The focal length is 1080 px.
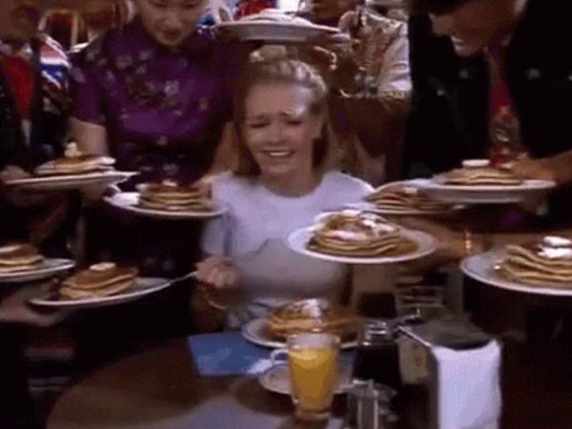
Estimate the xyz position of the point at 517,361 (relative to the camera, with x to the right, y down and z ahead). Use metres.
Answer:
(0.35, 0.22, 1.65)

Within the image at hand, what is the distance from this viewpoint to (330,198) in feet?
7.07

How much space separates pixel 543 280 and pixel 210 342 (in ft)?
1.82

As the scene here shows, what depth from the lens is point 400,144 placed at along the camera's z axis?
2405mm

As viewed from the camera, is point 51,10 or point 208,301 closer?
point 208,301

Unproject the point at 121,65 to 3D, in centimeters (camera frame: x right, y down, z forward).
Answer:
(-34, -31, 225)

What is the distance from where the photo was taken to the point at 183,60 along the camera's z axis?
2.25 meters

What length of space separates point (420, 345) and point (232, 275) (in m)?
0.70

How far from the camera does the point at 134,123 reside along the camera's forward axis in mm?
2236

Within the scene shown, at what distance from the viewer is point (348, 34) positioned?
2.35 m

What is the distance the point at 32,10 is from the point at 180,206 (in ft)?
2.08

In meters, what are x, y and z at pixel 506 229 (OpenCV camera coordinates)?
(0.42, 0.03, 2.06)

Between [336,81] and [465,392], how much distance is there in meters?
1.19

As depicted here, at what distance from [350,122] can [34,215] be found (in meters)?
0.70

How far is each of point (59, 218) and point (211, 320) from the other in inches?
16.4

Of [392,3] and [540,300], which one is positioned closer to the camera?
[540,300]

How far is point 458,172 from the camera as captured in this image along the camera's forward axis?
1.79 m

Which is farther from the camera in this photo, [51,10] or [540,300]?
[51,10]

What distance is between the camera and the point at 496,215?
203cm

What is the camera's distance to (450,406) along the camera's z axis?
1302 millimetres

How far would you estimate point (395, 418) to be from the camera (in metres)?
1.40
